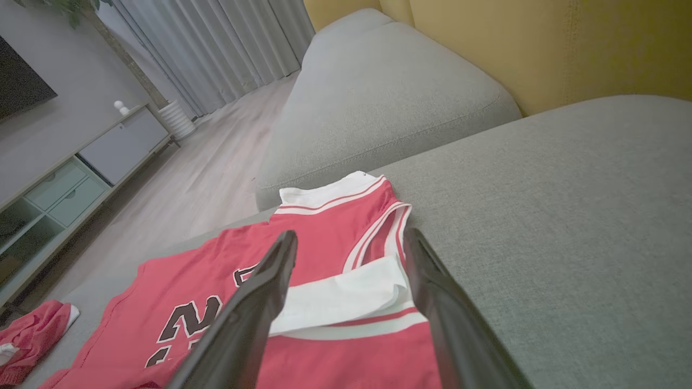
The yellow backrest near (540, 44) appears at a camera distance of 16 in.
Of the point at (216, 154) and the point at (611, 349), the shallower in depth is the point at (611, 349).
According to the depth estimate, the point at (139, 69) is 107 in from the camera.
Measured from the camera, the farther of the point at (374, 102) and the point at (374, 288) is the point at (374, 102).
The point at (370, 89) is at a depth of 24 in.
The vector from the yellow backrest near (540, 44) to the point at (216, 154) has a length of 85 in.
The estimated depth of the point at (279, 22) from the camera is 117 in.
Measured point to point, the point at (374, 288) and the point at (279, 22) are 144 in apart.
